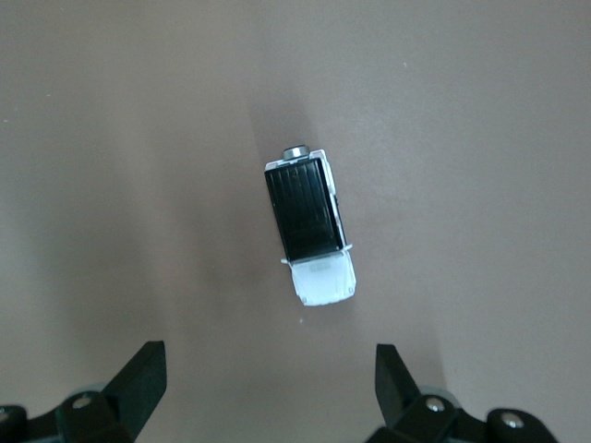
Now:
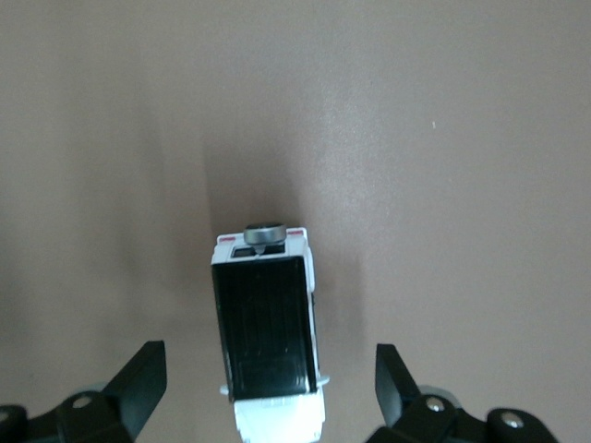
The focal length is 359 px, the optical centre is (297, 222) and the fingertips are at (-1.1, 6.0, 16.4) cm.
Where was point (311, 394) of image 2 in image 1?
[341, 256]
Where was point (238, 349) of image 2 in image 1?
[288, 223]
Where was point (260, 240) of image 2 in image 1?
[293, 156]
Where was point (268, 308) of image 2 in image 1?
[303, 193]
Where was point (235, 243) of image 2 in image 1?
[277, 162]
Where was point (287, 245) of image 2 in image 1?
[310, 156]
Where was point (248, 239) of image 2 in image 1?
[285, 157]
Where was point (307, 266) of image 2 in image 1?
[326, 169]
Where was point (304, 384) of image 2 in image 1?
[333, 243]
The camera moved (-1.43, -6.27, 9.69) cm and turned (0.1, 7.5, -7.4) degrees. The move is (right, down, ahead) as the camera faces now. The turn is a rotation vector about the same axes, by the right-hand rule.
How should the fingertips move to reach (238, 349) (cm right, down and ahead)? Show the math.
Same point in image 1: (288, 223)
Lens distortion: small
Corrected for the turn = (288, 223) rotated by (-0.1, -7.5, 7.4) degrees = (241, 219)
Shift in y = 219 - 349 = -130 px
Pixels from centre = 219 - 222 = -3 px
Depth = (focal length × move down - pixels from centre × move ahead) / shift = (359 × (-6.27) - (-3) × 9.69) / (-130) = (-2250.93 - (-29.07)) / (-130) = -2221.86 / (-130) = 17.1 cm
Right of the camera = (x - centre x) × depth / focal length = (238 - 297) × 17.1 / 359 = -2.8 cm
Down from the camera = (y - centre y) × depth / focal length = (349 - 222) × 17.1 / 359 = 6.0 cm
From the fingertips = (right, down, depth) - fingertips = (-2.8, 6.0, 17.1) - (-1.1, 6.0, 16.4) = (-1.7, 0.0, 0.7) cm
Between the fingers? maybe
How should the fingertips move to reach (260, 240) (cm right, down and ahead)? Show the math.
Same point in image 1: (293, 156)
Lens distortion: small
Corrected for the turn = (293, 156) rotated by (-0.1, -7.5, 7.4) degrees = (254, 153)
Shift in y = 153 - 240 = -87 px
Pixels from centre = 153 - 222 = -69 px
Depth = (focal length × move down - pixels from centre × move ahead) / shift = (359 × (-6.27) - (-69) × 9.69) / (-87) = (-2250.93 - (-668.61)) / (-87) = -1582.32 / (-87) = 18.2 cm
Right of the camera = (x - centre x) × depth / focal length = (260 - 297) × 18.2 / 359 = -1.9 cm
Down from the camera = (y - centre y) × depth / focal length = (240 - 222) × 18.2 / 359 = 0.9 cm
From the fingertips = (right, down, depth) - fingertips = (-1.9, 0.9, 18.2) - (-1.1, 6.0, 16.4) = (-0.8, -5.1, 1.8) cm
Between the fingers? no
